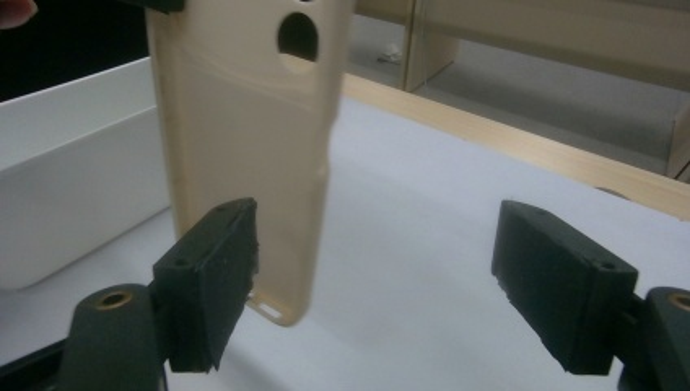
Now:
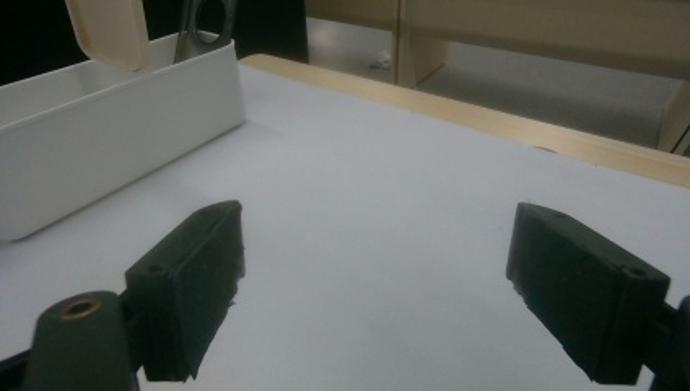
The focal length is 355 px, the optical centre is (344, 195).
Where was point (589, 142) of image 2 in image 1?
[659, 187]
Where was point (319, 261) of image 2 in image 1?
[385, 338]
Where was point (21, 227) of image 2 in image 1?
[27, 275]
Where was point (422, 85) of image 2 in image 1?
[430, 83]
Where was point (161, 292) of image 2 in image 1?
on the gripper
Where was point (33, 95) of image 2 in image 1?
[40, 110]
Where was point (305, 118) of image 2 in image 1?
[344, 141]
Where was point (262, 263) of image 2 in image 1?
[318, 337]
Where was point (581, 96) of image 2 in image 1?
[592, 104]
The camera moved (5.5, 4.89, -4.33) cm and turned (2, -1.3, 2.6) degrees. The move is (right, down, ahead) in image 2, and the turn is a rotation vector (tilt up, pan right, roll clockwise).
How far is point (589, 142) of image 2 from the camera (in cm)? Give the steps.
In image 1: (659, 187)
Lens distortion: small
With the camera's turn undone = (659, 187) rotated by (-2, 1.3, -2.6) degrees = (673, 185)
Disparity in x = 673 − 589 = 84 px
Pixels from centre = 673 − 344 = 329 px
Depth = (focal length × move right − pixels from centre × move ahead) ÷ disparity = (355 × 5.5 − 329 × (-4.33)) ÷ 84 = (1952.5 − (-1424.57)) ÷ 84 = 3377.07 ÷ 84 = 40.2 cm
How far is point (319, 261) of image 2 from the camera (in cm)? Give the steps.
In image 1: (385, 338)
Lens distortion: small
With the camera's turn undone = (385, 338) rotated by (-2, 1.3, -2.6) degrees = (401, 351)
Disparity in y = 351 − 261 = 90 px
Pixels from centre = 351 − 195 = 156 px
Depth = (focal length × move down − pixels from centre × move ahead) ÷ disparity = (355 × 4.89 − 156 × (-4.33)) ÷ 90 = (1735.95 − (-675.48)) ÷ 90 = 2411.43 ÷ 90 = 26.8 cm
